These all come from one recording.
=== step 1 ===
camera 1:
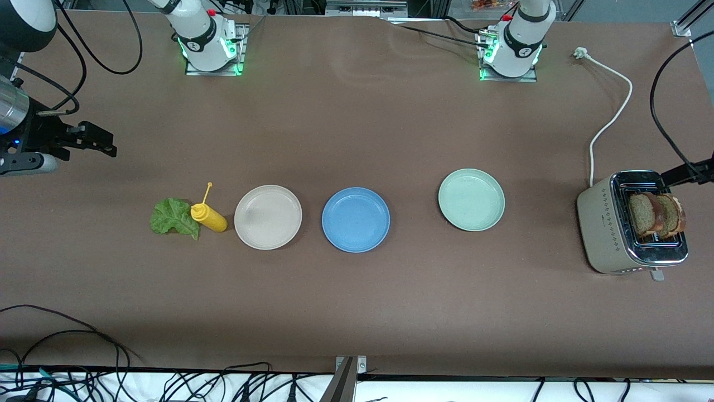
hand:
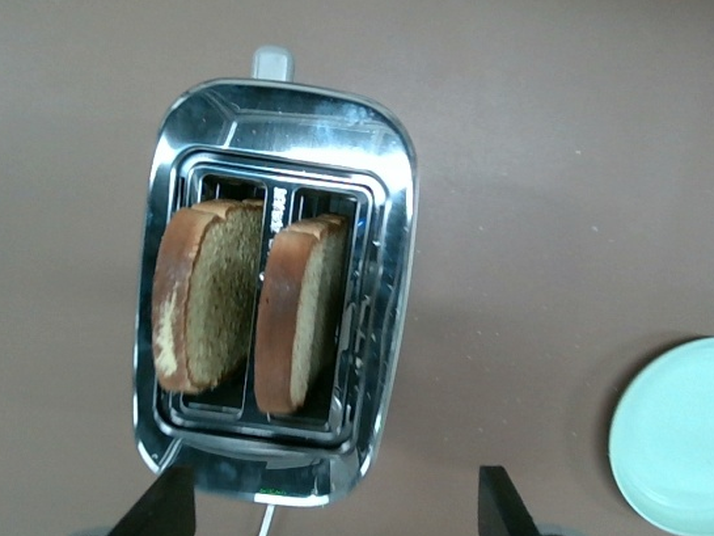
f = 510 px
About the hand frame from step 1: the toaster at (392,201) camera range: 11.2 inches
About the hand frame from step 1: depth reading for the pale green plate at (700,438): 18.7 inches
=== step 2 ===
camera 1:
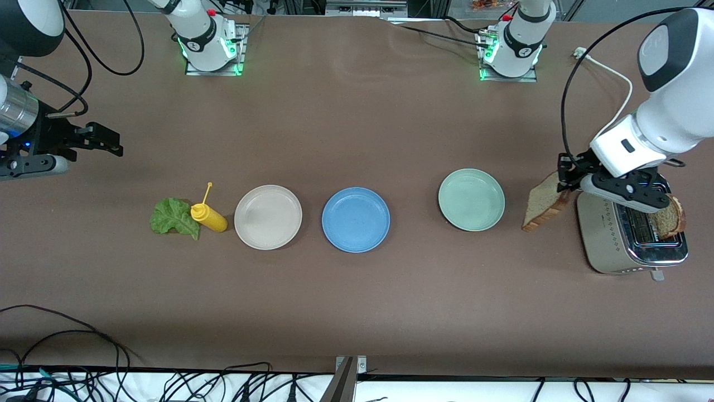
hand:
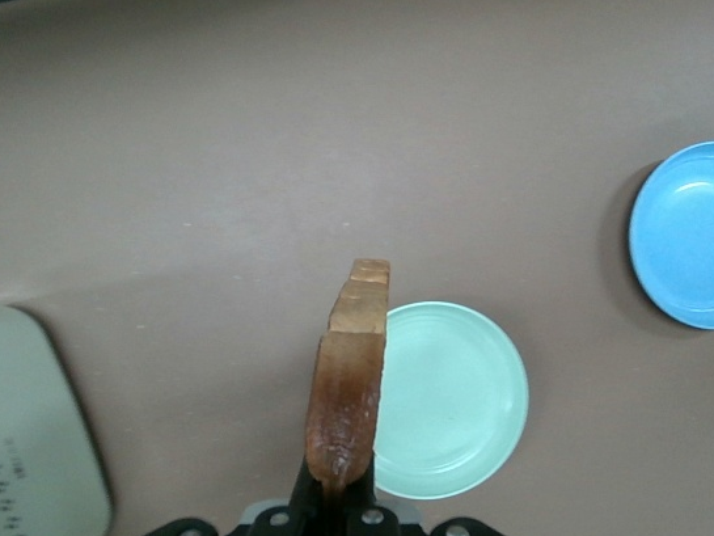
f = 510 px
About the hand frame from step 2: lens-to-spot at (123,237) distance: 19.6 inches
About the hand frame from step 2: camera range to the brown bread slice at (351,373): 5.6 inches
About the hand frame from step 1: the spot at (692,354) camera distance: 18.3 inches
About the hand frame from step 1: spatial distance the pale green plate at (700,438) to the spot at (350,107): 18.3 inches
